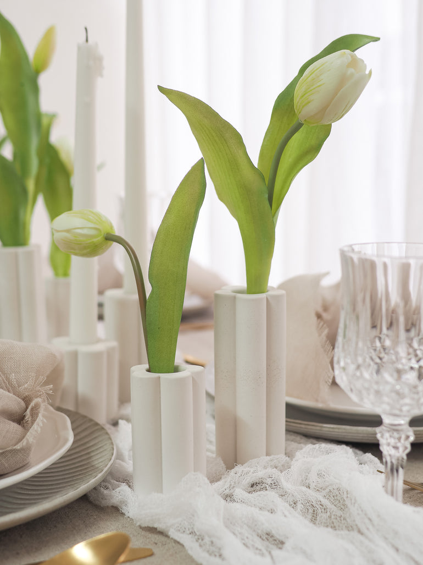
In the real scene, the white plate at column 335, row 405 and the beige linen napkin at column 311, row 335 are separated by 5.9 centimeters, point to point.
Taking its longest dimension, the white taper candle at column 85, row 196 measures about 23.7 centimeters.
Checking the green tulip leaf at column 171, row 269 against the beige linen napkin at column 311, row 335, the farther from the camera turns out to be the beige linen napkin.
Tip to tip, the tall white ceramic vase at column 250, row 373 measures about 11.5 centimeters.
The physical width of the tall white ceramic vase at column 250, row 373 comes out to 4.8 centimeters.
